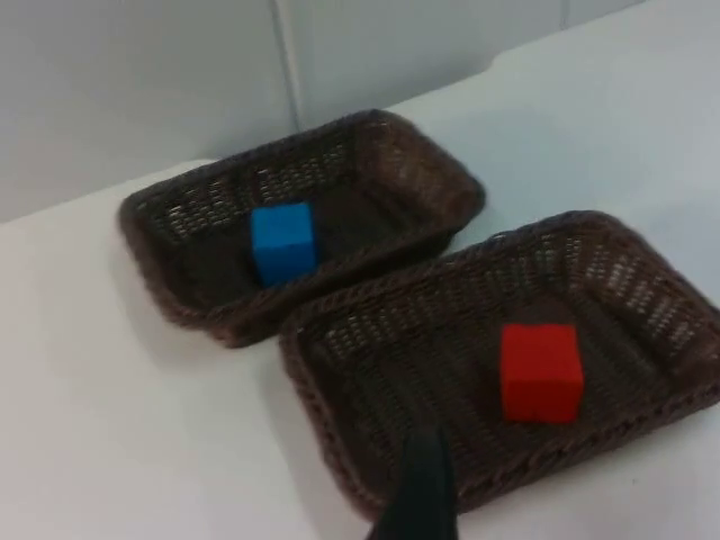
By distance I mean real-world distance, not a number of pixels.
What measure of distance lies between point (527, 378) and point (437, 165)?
0.253 meters

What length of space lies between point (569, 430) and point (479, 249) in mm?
154

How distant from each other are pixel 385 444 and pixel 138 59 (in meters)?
0.458

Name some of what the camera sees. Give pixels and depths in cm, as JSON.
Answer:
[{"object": "blue cube", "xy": [282, 239], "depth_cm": 56.6}, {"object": "red cube", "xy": [540, 372], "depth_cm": 45.9}]

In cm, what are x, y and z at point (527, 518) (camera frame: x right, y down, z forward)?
(10.5, 15.3, 45.3)

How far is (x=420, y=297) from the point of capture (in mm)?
540

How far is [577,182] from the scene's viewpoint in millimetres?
704

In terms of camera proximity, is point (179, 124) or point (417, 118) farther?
point (417, 118)

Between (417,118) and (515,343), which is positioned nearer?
(515,343)

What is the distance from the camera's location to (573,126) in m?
0.777

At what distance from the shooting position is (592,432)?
1.402ft

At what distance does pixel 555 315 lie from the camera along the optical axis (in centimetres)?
56.0

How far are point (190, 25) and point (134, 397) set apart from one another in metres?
0.377

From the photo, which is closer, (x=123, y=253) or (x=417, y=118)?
(x=123, y=253)

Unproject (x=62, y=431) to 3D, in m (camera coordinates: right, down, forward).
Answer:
(-0.229, 0.113, 0.527)

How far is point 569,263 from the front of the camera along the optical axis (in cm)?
57.4

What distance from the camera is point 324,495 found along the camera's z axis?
0.473 m

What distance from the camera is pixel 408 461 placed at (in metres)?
0.101
